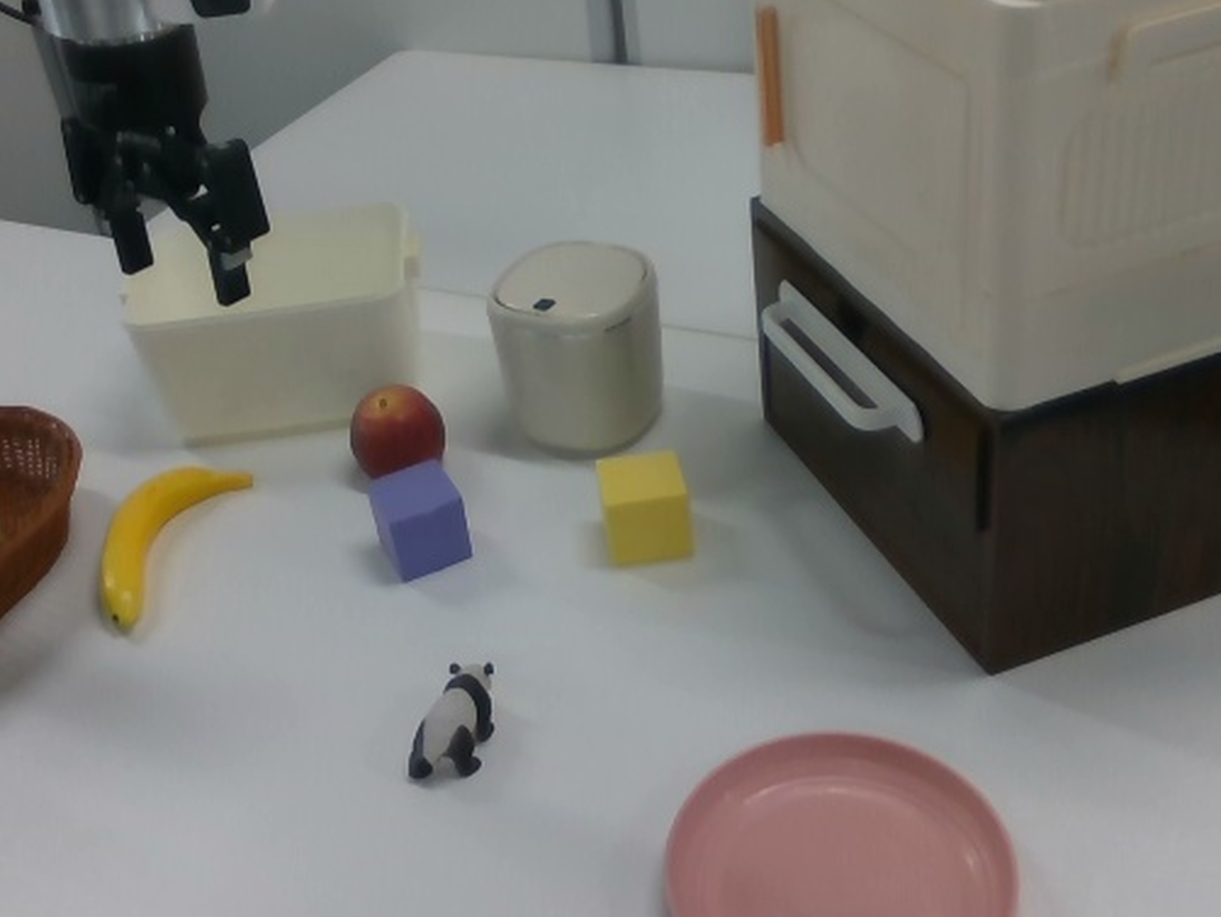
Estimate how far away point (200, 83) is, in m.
0.86
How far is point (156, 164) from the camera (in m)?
0.87
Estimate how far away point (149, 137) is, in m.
0.86
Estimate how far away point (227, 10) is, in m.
0.82
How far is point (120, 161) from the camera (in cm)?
87.9
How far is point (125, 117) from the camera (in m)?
0.84
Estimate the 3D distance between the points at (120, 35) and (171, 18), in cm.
3.2
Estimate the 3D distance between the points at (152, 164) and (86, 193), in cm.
9.0
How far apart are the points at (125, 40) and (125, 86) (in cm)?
2.5
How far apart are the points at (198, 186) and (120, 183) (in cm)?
5.1
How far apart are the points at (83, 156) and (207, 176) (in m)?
0.12
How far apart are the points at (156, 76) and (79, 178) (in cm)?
13.1
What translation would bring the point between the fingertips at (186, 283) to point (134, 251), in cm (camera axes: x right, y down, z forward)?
-3.7, -2.1, 1.5
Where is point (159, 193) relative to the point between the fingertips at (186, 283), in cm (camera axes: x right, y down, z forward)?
-0.4, -5.0, -4.7
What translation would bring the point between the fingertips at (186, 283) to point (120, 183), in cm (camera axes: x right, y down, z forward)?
-3.0, -5.8, -3.7
